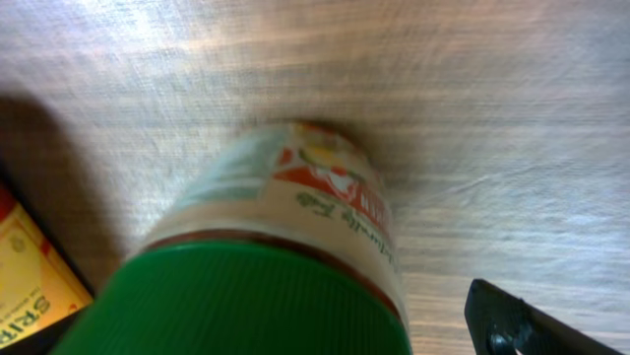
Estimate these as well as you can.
How far is the green ribbed lid at 236,307 from the end of the gripper fingers? (Unit: mm) No need to be exact.
Answer: It measures 48 mm.
